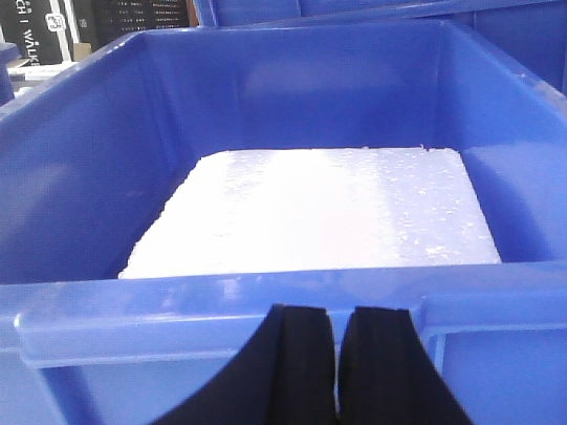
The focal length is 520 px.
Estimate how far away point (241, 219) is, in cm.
38.4
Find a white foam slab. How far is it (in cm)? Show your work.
Location: (333, 209)
Edge pixels: (160, 215), (477, 202)
Apparent size = sqrt((477 - 160)**2 + (215 - 202)**2) = 317 px
True size ~ 24.1 cm
Distance from the camera = focal length * true size / apparent size = 520 * 24.1 / 317 = 39.5 cm
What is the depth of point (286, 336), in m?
0.106
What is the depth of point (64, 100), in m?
0.381
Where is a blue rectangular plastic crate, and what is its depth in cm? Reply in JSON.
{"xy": [548, 341], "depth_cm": 18.3}
